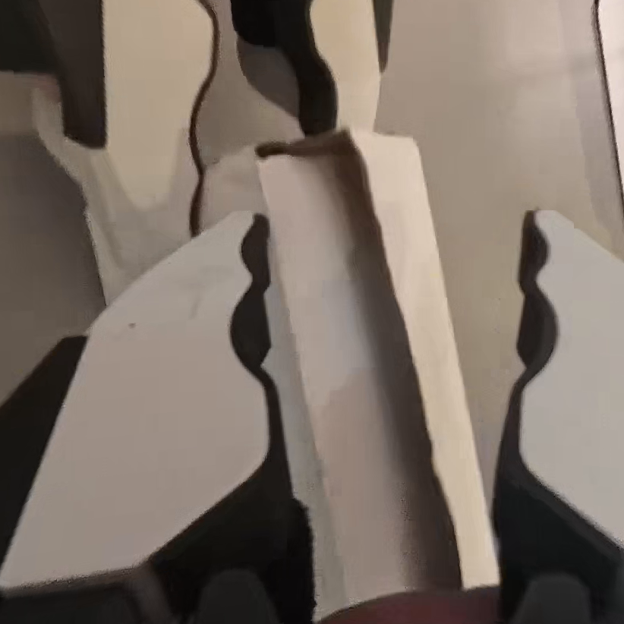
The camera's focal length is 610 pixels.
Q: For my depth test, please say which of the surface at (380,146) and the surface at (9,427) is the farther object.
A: The surface at (380,146) is further.
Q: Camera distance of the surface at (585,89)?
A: About 459 mm from the camera.
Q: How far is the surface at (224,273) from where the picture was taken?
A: 106 mm from the camera.
